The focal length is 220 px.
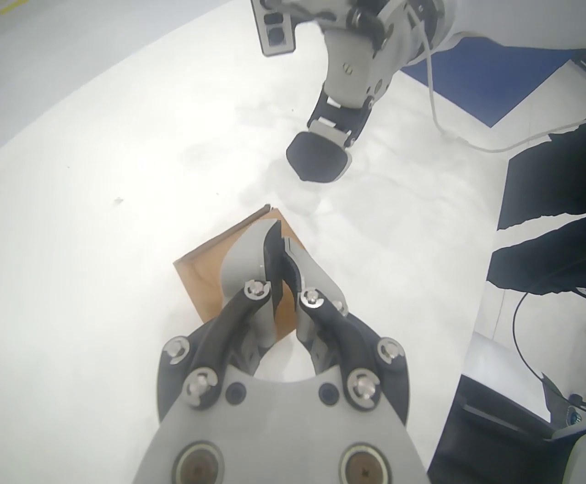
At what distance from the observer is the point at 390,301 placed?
9.31 inches

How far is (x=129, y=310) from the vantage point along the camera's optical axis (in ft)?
0.654

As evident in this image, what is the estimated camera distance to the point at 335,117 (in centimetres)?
19.8

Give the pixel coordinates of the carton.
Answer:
(206, 267)

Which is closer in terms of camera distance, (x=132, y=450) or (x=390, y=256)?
(x=132, y=450)

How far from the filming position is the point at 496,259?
781 mm

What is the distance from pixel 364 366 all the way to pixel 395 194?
10.68 inches

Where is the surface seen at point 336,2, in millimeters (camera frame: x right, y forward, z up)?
(28, 106, 126)

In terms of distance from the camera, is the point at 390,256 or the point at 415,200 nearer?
the point at 390,256

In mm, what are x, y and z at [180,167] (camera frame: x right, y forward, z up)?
(-124, 256, 88)

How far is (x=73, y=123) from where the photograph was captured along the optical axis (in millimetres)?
257

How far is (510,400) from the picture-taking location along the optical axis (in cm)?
50.6

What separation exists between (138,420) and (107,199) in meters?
0.217

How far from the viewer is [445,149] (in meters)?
0.330

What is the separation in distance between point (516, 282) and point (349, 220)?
2.744 feet

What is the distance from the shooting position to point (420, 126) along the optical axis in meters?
0.338

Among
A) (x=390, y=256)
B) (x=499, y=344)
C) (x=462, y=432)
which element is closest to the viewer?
(x=390, y=256)

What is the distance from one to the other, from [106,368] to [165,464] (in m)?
0.197
